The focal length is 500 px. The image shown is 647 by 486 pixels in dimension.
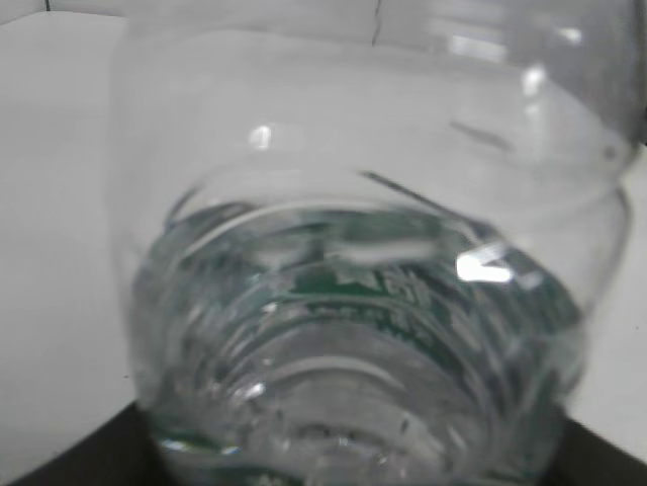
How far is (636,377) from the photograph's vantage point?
19.6 cm

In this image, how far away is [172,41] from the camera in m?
0.536

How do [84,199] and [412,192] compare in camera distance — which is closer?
[84,199]

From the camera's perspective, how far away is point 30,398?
0.528 ft

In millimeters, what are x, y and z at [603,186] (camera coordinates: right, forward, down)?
(188, 339, -26)

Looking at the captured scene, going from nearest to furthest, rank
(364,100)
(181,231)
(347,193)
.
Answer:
(181,231)
(347,193)
(364,100)

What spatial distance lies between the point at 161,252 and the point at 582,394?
0.607 ft

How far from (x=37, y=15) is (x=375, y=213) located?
51.3cm

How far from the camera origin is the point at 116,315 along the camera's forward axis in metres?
0.195

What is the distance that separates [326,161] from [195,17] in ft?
1.292

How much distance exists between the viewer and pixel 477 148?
37.9cm

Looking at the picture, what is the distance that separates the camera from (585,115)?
465mm

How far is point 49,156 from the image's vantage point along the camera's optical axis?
295mm

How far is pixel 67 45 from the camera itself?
0.482 meters

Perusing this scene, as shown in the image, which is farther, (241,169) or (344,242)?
(241,169)

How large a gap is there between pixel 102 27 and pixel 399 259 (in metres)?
0.474

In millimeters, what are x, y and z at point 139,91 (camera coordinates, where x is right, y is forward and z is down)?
(-148, 401, -107)

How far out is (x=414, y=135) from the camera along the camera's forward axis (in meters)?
0.390

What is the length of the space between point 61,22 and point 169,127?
309mm

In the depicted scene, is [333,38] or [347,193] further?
[333,38]

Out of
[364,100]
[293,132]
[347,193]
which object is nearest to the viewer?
[347,193]

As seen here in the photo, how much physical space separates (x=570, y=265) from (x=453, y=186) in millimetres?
92

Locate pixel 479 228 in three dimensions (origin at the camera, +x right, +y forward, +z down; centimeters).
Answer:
(8.8, 28.3, 0.1)
